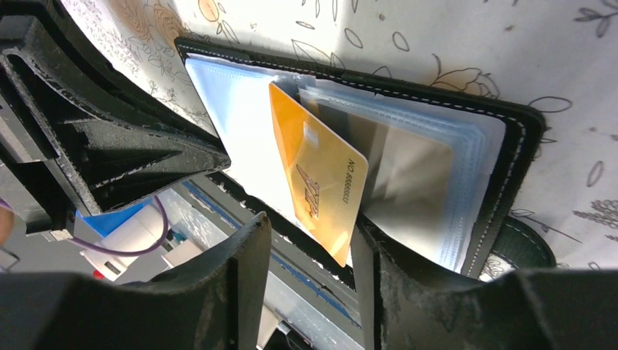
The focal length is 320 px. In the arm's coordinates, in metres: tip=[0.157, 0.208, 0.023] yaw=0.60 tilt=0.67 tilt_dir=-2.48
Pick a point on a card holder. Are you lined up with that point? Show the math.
Card holder: at (522, 119)
Spot straight below the gripper: (310, 217)
Offset right in the image ≈ 0.053 m
Offset up in the image ≈ 0.078 m
Image right, in the arm's axes = (cos(yaw), sin(yaw)) = (cos(0.60), sin(0.60)) = (0.825, 0.565)
Image up, in the arm's axes = (-sin(yaw), cos(yaw)) = (-0.565, 0.825)
Move = offset right * image right + offset up * image up = 0.053 * (0.825, 0.565) + 0.078 * (-0.565, 0.825) = (0.000, 0.094) m
New position = tip + move = (0.157, 0.208) + (0.000, 0.094) = (0.157, 0.302) m
Length of the move = sqrt(0.000^2 + 0.094^2) = 0.094 m
Lined up (within 0.02 m)? 0.094 >= 0.02, so no
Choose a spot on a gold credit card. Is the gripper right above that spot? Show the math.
Gold credit card: at (325, 165)
Spot straight below the gripper: (310, 217)
Offset right in the image ≈ 0.004 m
Offset up in the image ≈ 0.037 m
Image right, in the arm's axes = (cos(yaw), sin(yaw)) = (cos(0.60), sin(0.60)) = (0.825, 0.565)
Image up, in the arm's axes = (-sin(yaw), cos(yaw)) = (-0.565, 0.825)
Move = offset right * image right + offset up * image up = 0.004 * (0.825, 0.565) + 0.037 * (-0.565, 0.825) = (-0.018, 0.033) m
New position = tip + move = (0.157, 0.208) + (-0.018, 0.033) = (0.139, 0.241) m
Length of the move = sqrt((-0.018)^2 + 0.033^2) = 0.038 m
Lined up (within 0.02 m)? 0.038 >= 0.02, so no
